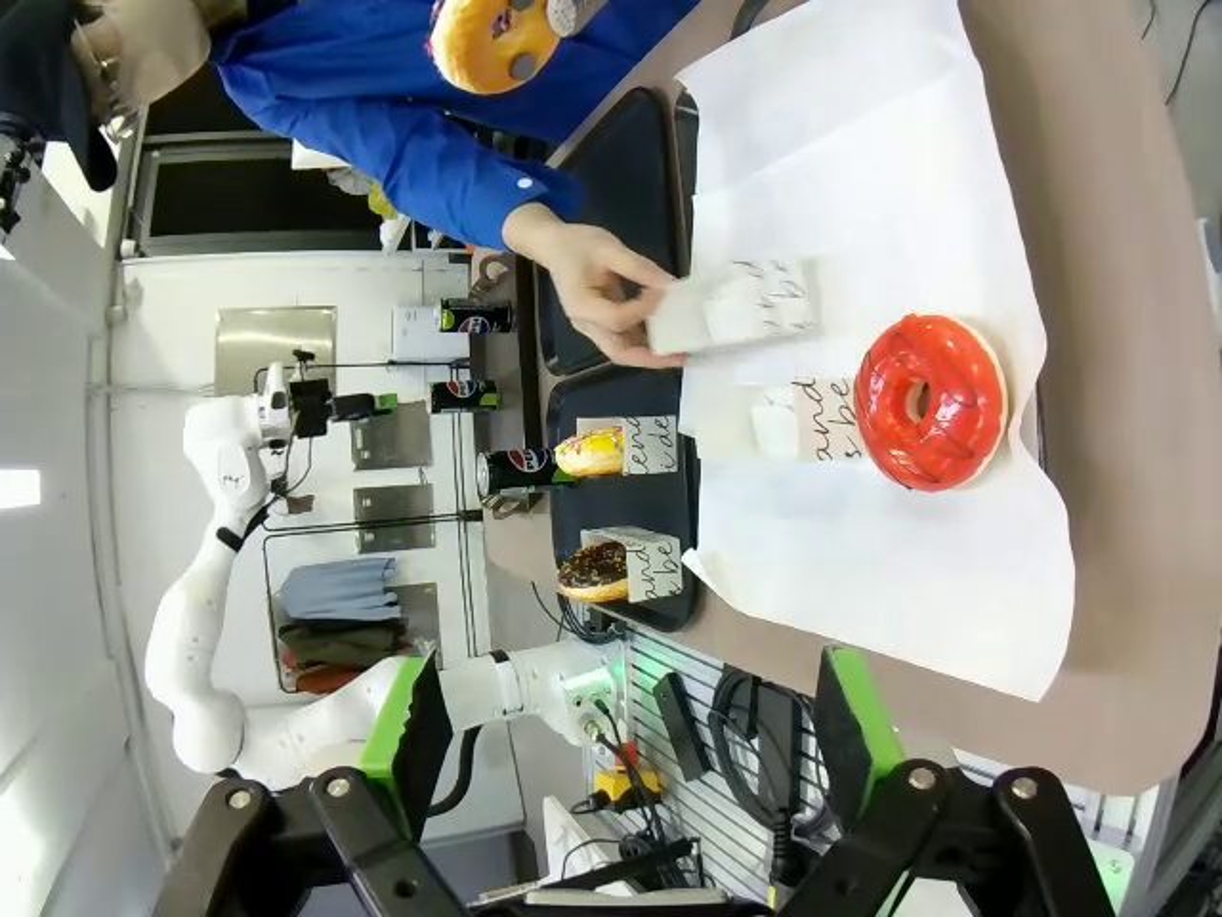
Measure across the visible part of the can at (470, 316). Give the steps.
Physical size ≈ 11.6 cm
Edge pixels: (436, 316), (512, 316)
Apparent size = 512 - 436 = 76 px
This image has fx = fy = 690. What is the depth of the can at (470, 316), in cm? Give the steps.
Depth = focal length * physical size / apparent size = 690 * 11.6 / 76 = 105.3 cm
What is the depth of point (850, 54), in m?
0.37
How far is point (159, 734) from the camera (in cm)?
389.9
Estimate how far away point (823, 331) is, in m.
0.42
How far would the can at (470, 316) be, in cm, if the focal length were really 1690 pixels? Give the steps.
Depth = focal length * physical size / apparent size = 1690 * 11.6 / 76 = 257.9 cm
